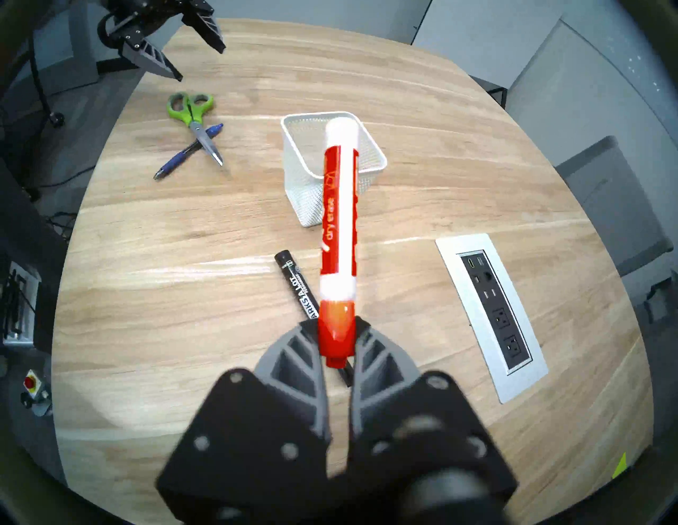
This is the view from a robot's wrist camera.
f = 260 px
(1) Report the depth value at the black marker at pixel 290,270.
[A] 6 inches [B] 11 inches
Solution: B
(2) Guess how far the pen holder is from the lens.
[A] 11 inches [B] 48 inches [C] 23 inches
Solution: A
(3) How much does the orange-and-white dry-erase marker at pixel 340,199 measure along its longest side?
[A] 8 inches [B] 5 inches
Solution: B
